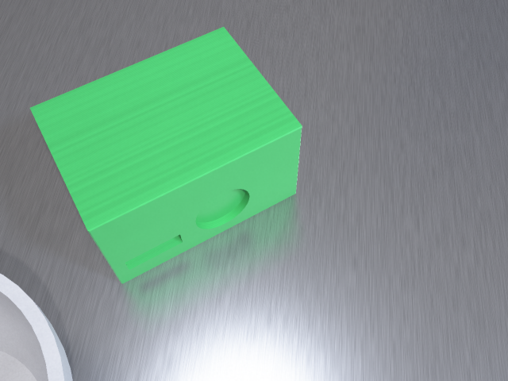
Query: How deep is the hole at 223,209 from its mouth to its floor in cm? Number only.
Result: 0.4
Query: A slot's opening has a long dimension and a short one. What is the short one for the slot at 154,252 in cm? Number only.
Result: 0.8
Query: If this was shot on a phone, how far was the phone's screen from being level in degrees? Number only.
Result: 31
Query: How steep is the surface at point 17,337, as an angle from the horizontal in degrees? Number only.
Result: 62
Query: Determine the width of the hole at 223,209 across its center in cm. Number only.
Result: 2.7
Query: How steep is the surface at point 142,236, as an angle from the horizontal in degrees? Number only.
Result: 90
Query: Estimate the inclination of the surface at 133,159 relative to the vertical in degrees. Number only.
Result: 90
